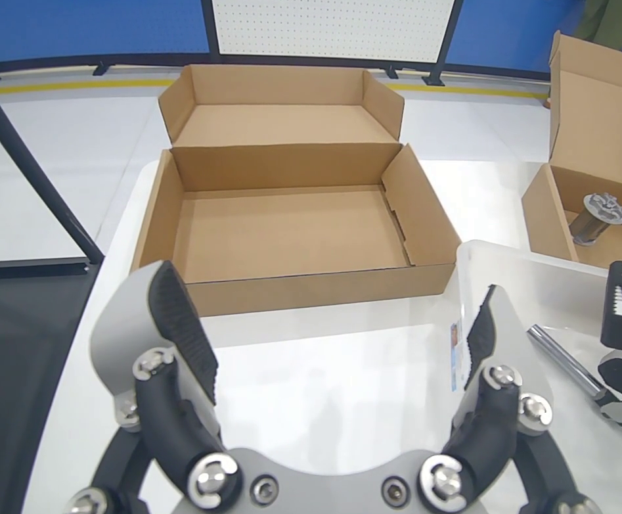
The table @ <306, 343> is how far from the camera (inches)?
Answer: Approximately 13.0 inches
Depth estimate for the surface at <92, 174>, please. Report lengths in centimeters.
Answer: Approximately 130.9 centimeters
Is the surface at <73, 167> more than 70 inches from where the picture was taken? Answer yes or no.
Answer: No
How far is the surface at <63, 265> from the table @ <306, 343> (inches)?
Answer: Approximately 18.2 inches
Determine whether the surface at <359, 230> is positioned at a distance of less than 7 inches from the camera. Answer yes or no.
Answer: No
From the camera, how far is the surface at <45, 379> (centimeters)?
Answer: Approximately 39.7 centimeters
